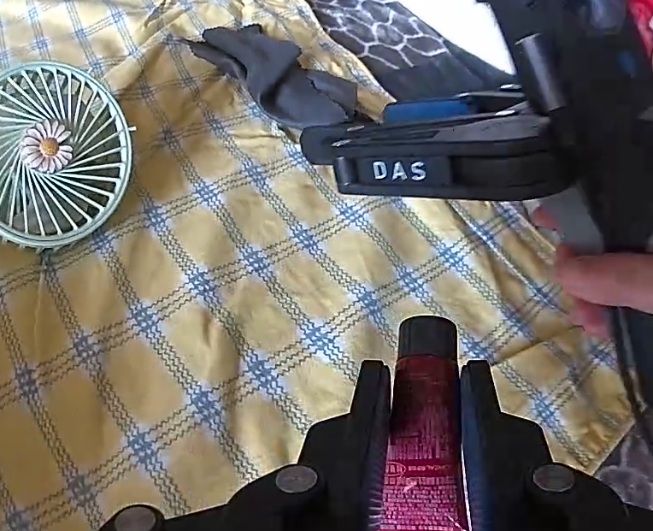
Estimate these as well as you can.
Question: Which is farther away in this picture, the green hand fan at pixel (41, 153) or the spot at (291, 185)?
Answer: spot at (291, 185)

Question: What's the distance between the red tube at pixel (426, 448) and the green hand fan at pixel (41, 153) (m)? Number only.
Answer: 0.188

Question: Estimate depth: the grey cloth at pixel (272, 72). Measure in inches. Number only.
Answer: 11.7

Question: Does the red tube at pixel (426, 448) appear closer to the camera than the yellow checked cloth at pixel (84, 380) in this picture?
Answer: yes

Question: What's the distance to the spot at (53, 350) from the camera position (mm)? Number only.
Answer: 190

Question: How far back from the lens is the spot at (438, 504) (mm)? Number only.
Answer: 98

